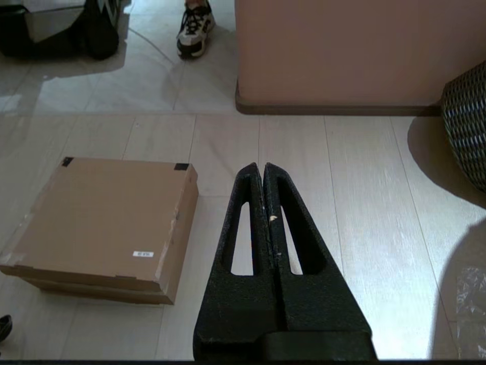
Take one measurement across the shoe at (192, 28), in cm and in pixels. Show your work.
True size ≈ 10.6 cm
Opposite edges: (181, 25), (208, 33)
Size in the image = sqrt((208 - 181)^2 + (33 - 25)^2) = 28 px
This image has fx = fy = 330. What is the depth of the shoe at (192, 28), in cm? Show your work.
Distance = focal length * true size / size in the image = 330 * 10.6 / 28 = 124.9 cm
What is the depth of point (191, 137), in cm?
101.5
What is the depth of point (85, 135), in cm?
104.8
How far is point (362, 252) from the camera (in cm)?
77.4
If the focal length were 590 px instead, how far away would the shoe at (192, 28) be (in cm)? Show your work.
Distance = focal length * true size / size in the image = 590 * 10.6 / 28 = 223.4 cm
